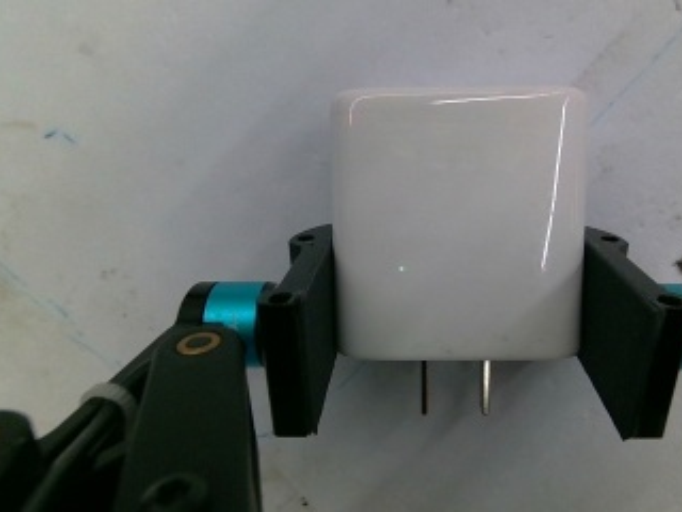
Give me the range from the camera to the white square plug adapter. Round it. Approx. 3 inches.
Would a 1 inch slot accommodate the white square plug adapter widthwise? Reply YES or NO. NO.
